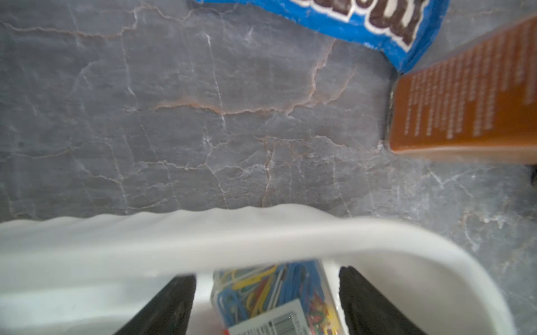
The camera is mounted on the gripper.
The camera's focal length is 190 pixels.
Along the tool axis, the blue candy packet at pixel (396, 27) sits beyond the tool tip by 0.047 m.
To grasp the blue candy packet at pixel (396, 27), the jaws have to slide right.
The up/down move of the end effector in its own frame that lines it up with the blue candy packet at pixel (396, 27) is 0.105 m up.
